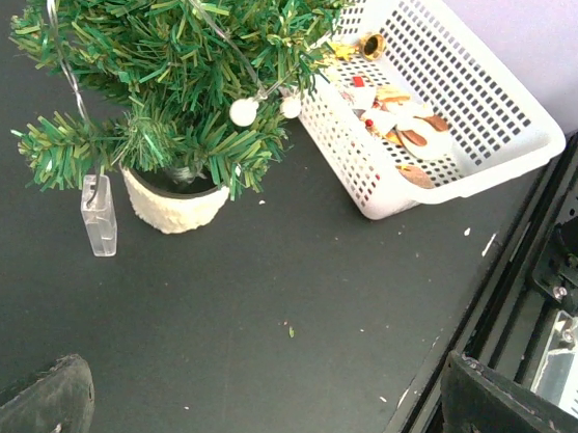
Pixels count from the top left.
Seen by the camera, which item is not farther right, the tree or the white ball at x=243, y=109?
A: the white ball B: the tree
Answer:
B
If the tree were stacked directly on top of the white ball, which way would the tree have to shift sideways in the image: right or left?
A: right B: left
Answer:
A
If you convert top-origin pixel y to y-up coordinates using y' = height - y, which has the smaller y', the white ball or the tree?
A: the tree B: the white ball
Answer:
B
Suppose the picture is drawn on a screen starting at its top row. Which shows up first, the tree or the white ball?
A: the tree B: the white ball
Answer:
A
